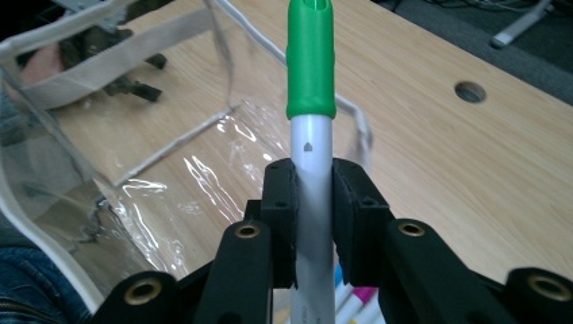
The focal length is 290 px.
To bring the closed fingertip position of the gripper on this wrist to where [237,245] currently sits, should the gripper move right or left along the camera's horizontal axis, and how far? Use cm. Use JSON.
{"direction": "left", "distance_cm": 2.0}

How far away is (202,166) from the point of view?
0.398 metres

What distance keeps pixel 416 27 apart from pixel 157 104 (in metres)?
0.488

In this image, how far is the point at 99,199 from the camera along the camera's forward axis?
373mm

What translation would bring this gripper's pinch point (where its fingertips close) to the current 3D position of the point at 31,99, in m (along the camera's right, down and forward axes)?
(-0.211, -0.057, 0.120)

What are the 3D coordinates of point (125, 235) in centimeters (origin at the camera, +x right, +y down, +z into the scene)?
(-19.2, 8.8, 34.9)

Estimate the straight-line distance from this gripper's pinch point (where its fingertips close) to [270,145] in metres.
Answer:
0.307

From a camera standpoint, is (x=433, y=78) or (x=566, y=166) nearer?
(x=566, y=166)

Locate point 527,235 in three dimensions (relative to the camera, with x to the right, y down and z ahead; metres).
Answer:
(0.288, 0.088, 0.347)

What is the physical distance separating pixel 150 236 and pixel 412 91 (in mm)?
434

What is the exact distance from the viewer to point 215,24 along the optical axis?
1.039 feet

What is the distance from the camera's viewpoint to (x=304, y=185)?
0.102 metres

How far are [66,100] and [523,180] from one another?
52.7cm

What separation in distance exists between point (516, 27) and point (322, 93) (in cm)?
196.8

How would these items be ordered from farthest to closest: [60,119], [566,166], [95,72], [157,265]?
[60,119], [566,166], [157,265], [95,72]

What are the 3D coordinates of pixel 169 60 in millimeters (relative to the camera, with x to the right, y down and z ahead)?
(-204, -179, 512)

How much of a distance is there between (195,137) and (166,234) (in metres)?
0.144

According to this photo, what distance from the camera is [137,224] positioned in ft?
1.163

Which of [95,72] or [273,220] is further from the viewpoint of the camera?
[95,72]

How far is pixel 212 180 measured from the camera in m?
0.387

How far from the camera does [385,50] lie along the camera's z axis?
52.0cm

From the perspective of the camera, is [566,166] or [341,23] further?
[341,23]

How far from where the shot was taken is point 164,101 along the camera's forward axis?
0.461 metres

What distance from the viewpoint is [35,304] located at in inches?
11.52

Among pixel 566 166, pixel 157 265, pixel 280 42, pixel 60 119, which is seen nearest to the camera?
pixel 157 265

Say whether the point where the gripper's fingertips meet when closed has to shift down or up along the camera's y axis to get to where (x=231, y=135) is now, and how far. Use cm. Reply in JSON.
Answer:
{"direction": "up", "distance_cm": 4.4}

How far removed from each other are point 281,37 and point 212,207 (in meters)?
0.345
